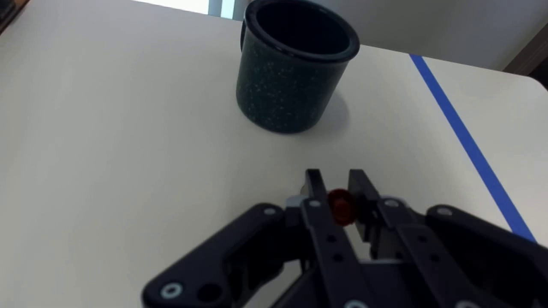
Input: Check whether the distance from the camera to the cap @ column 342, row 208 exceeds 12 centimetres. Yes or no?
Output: Yes
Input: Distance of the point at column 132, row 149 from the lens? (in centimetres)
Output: Roughly 25.4 centimetres from the viewpoint.
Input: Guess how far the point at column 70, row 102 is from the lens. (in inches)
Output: Its depth is about 10.6 inches.
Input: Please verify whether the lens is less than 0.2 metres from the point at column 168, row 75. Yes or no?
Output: No
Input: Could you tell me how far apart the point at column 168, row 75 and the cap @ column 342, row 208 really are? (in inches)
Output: ~9.6 inches
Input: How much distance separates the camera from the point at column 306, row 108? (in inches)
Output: Around 11.1 inches.
